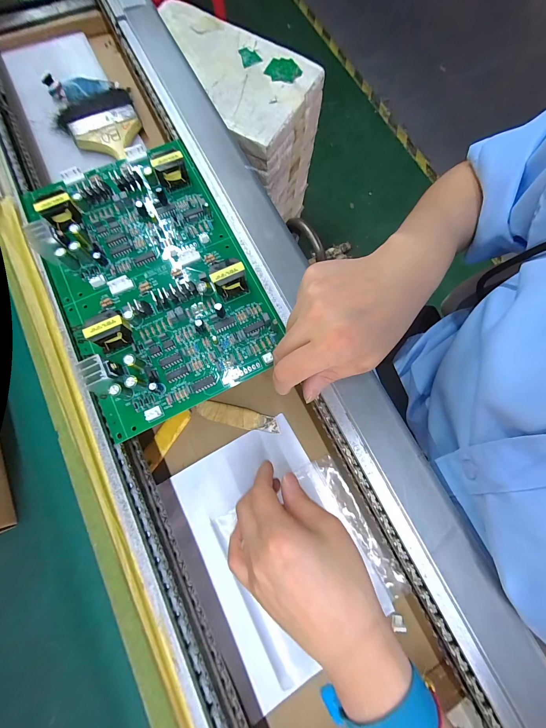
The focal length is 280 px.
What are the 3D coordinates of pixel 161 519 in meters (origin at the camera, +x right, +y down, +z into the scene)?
(-0.094, 0.131, 0.237)

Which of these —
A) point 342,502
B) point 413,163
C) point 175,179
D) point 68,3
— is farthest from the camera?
point 413,163

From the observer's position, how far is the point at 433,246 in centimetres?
19.3

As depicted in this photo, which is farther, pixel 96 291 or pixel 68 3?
pixel 68 3

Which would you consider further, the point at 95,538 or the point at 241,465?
the point at 241,465

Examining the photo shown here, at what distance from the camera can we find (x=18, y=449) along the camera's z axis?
0.21m

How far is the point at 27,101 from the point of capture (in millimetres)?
418

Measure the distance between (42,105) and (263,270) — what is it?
1.546ft

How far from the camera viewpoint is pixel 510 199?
0.717ft

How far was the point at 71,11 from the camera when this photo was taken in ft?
1.48

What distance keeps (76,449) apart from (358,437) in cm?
21.0

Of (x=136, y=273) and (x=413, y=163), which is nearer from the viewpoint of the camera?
(x=136, y=273)

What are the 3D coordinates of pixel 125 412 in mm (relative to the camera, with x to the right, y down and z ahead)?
(-118, 39, 227)

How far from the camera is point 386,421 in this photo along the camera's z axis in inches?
8.64

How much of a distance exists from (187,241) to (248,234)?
58mm

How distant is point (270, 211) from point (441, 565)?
0.32 meters

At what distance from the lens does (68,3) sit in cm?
44.6

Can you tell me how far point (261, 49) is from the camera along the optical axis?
0.69 meters

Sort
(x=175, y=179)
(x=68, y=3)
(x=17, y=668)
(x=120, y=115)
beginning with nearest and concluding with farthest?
(x=17, y=668), (x=175, y=179), (x=120, y=115), (x=68, y=3)

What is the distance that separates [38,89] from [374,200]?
1180 mm

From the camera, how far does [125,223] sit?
0.876 feet

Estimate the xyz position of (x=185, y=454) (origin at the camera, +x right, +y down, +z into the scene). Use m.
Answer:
(-0.097, 0.100, 0.313)

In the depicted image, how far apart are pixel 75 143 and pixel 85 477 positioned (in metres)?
0.46
